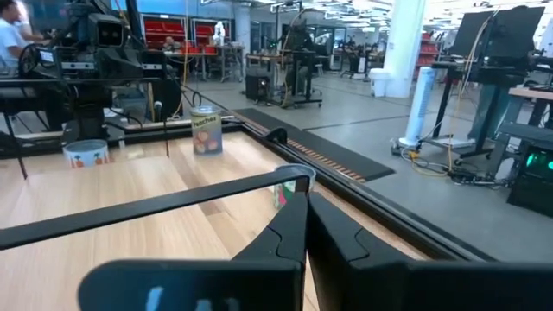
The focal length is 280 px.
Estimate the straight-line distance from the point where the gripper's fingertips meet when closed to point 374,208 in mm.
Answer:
338

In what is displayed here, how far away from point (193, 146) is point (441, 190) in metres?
2.22

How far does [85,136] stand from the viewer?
0.61 m

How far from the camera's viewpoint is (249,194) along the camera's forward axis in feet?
1.42

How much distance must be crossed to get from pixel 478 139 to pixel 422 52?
234.2 cm

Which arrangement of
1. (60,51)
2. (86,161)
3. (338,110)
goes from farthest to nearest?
1. (338,110)
2. (86,161)
3. (60,51)

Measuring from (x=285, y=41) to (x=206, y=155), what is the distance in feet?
14.21

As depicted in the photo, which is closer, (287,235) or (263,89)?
(287,235)

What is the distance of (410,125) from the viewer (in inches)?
128.31

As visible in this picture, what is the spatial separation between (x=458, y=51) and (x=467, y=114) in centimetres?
131.7

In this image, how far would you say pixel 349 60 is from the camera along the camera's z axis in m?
5.33

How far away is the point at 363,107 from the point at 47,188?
4.56 metres

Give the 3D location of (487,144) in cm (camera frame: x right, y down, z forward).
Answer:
(226.0, -14.2, 303.7)

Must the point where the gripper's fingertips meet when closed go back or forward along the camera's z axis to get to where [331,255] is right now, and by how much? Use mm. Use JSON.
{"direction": "back", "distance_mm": 34}

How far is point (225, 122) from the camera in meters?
0.79

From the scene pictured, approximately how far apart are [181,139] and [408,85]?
4717 mm

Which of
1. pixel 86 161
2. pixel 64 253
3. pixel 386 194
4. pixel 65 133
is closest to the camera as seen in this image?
pixel 64 253

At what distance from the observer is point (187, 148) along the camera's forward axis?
64.3 centimetres

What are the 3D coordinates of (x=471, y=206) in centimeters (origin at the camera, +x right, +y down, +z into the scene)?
(140.0, 36.2, 204.5)

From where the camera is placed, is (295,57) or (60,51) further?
(295,57)

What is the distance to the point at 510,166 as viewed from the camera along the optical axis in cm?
258.2

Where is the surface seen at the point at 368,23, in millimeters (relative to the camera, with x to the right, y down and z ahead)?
(1601, -2444, 5095)

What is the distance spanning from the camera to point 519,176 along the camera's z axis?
2136 millimetres

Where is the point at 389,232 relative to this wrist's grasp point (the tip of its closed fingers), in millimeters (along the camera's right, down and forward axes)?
(138, 84, 273)

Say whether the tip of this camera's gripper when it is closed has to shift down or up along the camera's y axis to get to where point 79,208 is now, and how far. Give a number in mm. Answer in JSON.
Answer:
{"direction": "down", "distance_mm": 41}

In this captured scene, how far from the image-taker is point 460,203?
6.812ft

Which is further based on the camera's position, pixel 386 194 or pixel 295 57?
pixel 295 57
